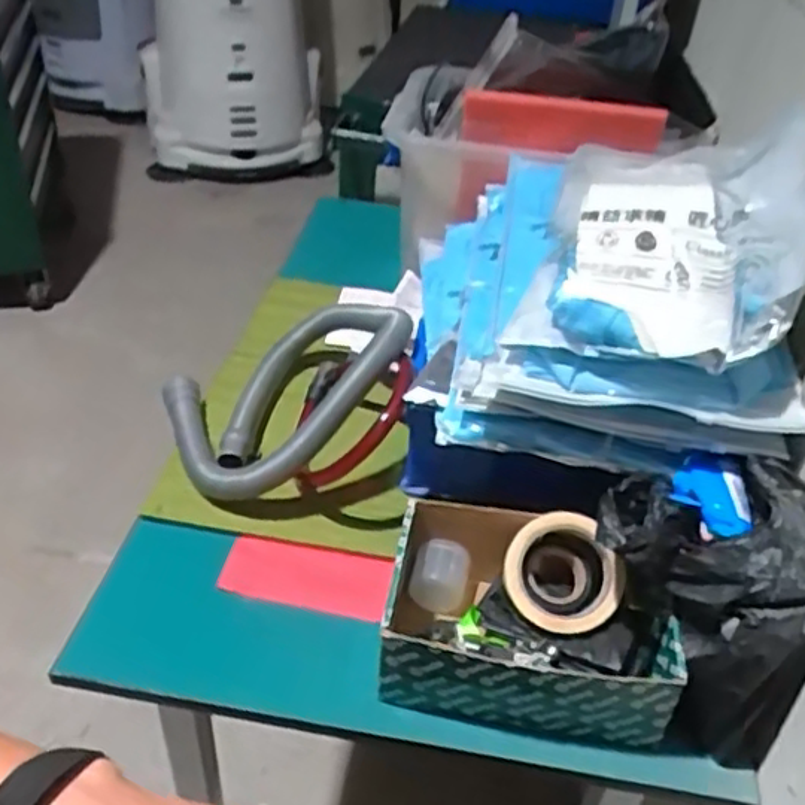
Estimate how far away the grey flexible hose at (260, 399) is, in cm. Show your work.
Opposite edges: (174, 440), (412, 330)
True span ≈ 30.0 cm
Span in pixels = √((412 − 174)² + (440 − 330)²) = 262 px
Focal length ≈ 850 px
Distance from the camera = focal length × true span ÷ span in pixels = 850 × 30.0 ÷ 262 = 97.3 cm
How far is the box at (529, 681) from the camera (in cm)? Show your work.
Opposite edges: (383, 610), (687, 674)
True span ≈ 27.6 cm
Span in pixels = √((687 − 383)² + (674 − 610)²) = 311 px
Distance from the camera = focal length × true span ÷ span in pixels = 850 × 27.6 ÷ 311 = 75.4 cm
